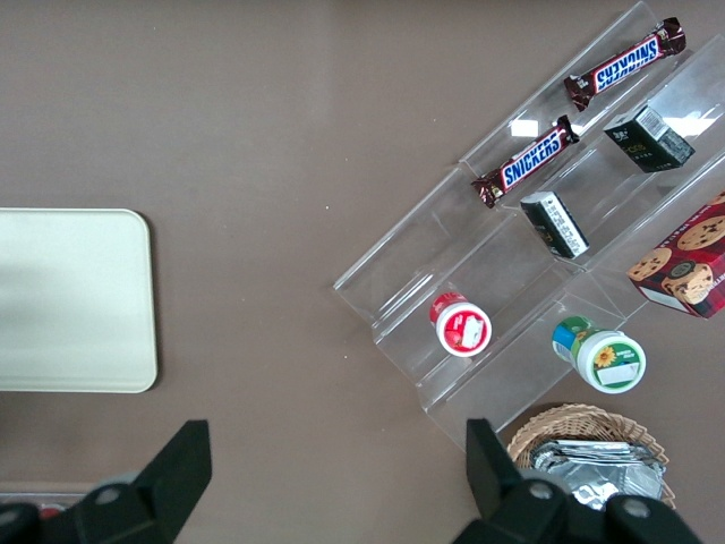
Question: If I'm looking through this camera, how far away is pixel (624,237)?
Answer: 492 mm

Question: distance pixel (624,237) and pixel (419,68)
Answer: 317 mm

Question: What's the range from the camera to pixel (165,354)?
Answer: 633 mm

Question: Checking: how far is pixel (523,149) from pixel (165,354)?
Answer: 548 mm

